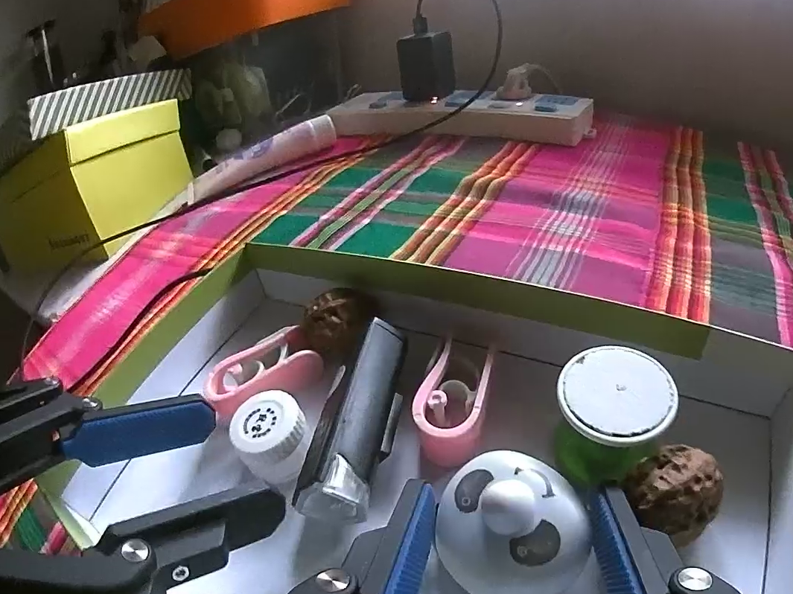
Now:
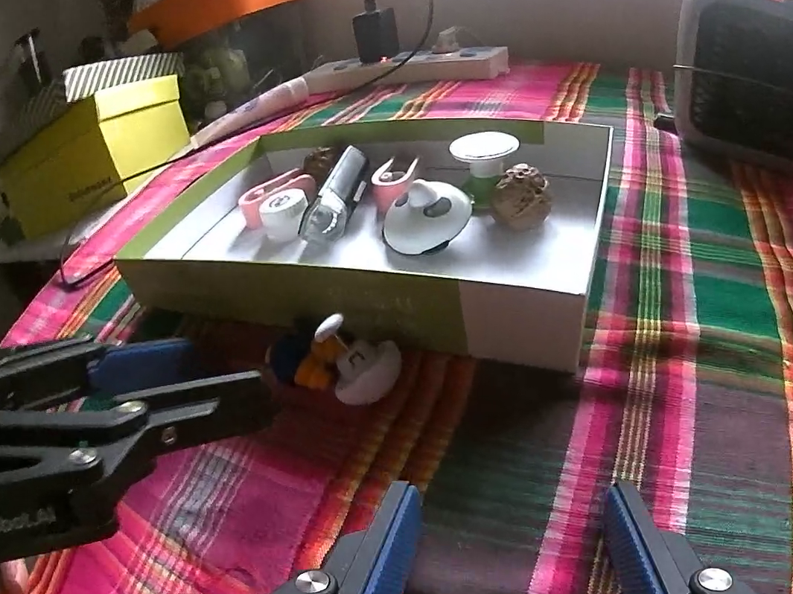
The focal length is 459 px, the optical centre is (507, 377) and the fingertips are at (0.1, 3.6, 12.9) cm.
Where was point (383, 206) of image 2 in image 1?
[432, 465]
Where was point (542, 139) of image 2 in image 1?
[698, 353]
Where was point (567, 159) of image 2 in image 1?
[727, 382]
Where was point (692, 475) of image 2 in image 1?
out of view
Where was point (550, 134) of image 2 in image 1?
[712, 348]
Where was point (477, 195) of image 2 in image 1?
[598, 464]
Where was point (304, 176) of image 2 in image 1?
[305, 353]
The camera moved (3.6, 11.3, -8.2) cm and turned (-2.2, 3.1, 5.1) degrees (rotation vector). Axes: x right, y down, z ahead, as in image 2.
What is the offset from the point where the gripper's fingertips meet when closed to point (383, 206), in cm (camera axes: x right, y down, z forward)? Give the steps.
In image 1: (432, 465)
Lens distortion: large, but it has little effect on this depth
Corrected for the turn = (432, 465) rotated by (2.2, -3.1, -5.1) degrees = (414, 455)
Shift in y = 455 - 206 = 249 px
Pixels from centre = 455 - 377 = 78 px
Depth = (focal length * move down - pixels from centre * move ahead) / shift = (459 * 11.3 - 78 * (-8.2)) / 249 = (5186.7 - (-639.6)) / 249 = 5826.3 / 249 = 23.4 cm
Right of the camera ~ -6.9 cm
Down from the camera ~ -9.5 cm
From the fingertips = (right, down, depth) - fingertips = (-6.9, -9.5, 23.4) - (0.1, 3.6, 12.9) = (-7.0, -13.1, 10.5) cm
Would the fingertips close on that exact spot? no
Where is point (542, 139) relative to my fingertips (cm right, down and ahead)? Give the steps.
In image 1: (698, 353)
Lens distortion: too large to triangulate
Depth ~ 23.0 cm
Right of the camera ~ 2.0 cm
Down from the camera ~ -13.3 cm
From the fingertips = (right, down, depth) - fingertips = (2.0, -13.3, 23.0) - (0.1, 3.6, 12.9) = (1.9, -16.9, 10.1) cm
Would the fingertips close on that exact spot? no
